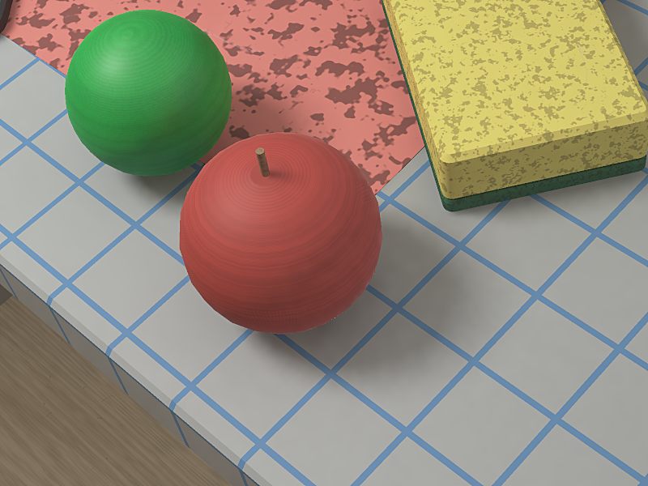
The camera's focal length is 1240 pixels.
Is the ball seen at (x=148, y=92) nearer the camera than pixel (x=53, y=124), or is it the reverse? ball seen at (x=148, y=92)
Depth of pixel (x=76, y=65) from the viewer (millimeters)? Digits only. 407
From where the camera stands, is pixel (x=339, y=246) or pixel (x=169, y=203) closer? pixel (x=339, y=246)
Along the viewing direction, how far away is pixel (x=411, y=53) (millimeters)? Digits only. 421
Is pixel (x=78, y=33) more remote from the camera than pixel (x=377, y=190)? yes
